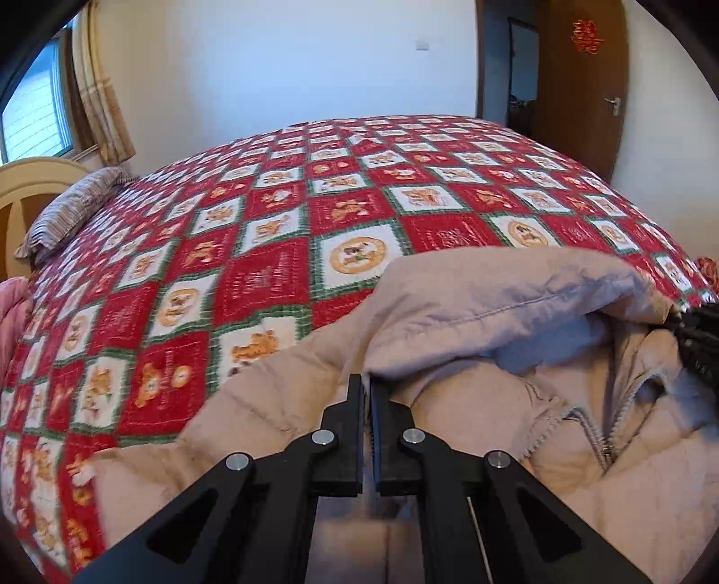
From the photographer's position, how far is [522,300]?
12.4 centimetres

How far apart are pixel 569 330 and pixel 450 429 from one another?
10.7 cm

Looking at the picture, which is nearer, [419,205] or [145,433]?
[145,433]

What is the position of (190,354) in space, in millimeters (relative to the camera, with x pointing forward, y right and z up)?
(200, -143, -36)

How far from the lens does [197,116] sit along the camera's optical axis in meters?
1.232

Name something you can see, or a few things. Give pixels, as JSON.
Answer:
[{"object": "beige padded jacket", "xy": [494, 368]}, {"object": "striped pillow", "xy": [67, 211]}]

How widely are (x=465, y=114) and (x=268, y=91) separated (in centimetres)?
138.9

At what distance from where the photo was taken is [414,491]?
6.2cm

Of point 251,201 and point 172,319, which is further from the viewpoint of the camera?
point 251,201

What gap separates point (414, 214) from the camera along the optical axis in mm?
294

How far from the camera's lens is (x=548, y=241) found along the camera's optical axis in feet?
0.834

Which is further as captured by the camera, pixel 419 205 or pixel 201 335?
pixel 419 205

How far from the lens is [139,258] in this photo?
0.311m

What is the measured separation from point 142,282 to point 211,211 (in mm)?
166

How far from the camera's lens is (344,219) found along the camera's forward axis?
30.1 cm

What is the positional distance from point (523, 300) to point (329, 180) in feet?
1.155

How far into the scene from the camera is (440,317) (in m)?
0.121

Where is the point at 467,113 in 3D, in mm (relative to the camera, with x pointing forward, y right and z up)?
(1587, 787, 1468)
